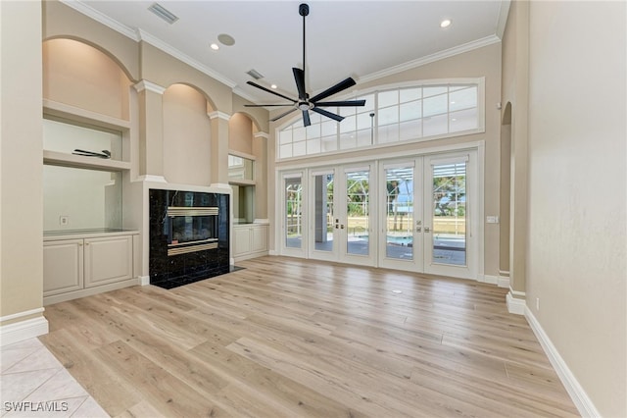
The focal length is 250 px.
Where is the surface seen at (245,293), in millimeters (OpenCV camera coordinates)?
(-1035, 1288, 3869)

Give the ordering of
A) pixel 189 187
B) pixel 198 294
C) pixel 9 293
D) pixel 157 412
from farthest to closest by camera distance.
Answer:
1. pixel 189 187
2. pixel 198 294
3. pixel 9 293
4. pixel 157 412

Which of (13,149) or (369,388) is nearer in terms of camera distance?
(369,388)

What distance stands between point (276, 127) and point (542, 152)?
5.95 meters

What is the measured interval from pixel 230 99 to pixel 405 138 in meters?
4.05

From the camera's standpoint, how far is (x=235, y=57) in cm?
503

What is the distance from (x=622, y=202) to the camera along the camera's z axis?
133cm

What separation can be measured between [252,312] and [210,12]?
173 inches

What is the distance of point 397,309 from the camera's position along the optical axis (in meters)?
3.25

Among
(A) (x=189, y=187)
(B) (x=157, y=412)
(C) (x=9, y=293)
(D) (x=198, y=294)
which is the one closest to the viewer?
(B) (x=157, y=412)

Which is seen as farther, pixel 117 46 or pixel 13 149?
pixel 117 46

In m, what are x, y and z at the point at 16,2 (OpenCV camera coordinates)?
(-2.98, -2.07, 2.55)

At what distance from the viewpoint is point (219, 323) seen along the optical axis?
113 inches

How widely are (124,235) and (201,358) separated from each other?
309 centimetres

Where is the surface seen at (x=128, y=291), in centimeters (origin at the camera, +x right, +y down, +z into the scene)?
(-289, 130, 399)

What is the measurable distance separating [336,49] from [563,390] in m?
5.31

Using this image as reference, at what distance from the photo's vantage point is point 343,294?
3.82 meters

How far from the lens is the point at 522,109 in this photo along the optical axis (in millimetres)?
3053

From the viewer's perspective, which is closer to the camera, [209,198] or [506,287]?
[506,287]

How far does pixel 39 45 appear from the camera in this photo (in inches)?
107

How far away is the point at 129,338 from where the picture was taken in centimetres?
253

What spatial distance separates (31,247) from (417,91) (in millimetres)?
6324

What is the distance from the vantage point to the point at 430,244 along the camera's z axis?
502cm
